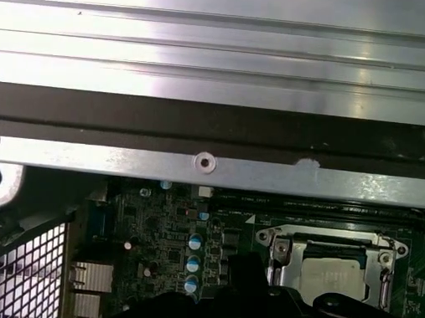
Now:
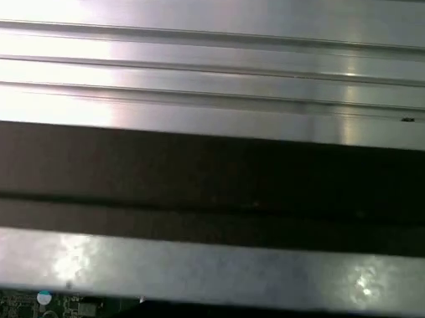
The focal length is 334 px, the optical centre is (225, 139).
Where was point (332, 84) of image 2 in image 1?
[419, 74]
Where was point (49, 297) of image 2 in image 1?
[194, 244]
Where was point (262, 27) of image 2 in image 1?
[364, 21]
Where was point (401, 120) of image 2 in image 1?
out of view
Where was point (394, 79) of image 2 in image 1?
out of view
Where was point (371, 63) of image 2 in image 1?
out of view
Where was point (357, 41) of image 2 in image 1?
out of view
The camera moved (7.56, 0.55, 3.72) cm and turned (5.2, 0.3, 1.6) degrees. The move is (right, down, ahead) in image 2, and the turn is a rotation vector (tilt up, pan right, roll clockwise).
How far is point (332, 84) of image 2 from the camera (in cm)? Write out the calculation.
Same point in image 1: (419, 74)
Lens distortion: small
Corrected for the turn = (419, 74) rotated by (-5.2, -0.3, -1.6) degrees = (413, 100)
Disparity in x = 413 - 332 = 81 px
Pixels from centre = 413 - 225 = 188 px
Depth = (focal length * move right - pixels from centre * move ahead) / disparity = (334 * 7.56 - 188 * 3.72) / 81 = (2525.04 - 699.36) / 81 = 1825.68 / 81 = 22.5 cm
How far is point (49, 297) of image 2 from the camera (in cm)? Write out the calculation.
Same point in image 1: (194, 244)
Lens distortion: small
Corrected for the turn = (194, 244) rotated by (-5.2, -0.3, -1.6) degrees = (195, 279)
Disparity in x = 195 - 49 = 146 px
Pixels from centre = 195 - 225 = -30 px
Depth = (focal length * move right - pixels from centre * move ahead) / disparity = (334 * 7.56 - (-30) * 3.72) / 146 = (2525.04 - (-111.6)) / 146 = 2636.64 / 146 = 18.1 cm
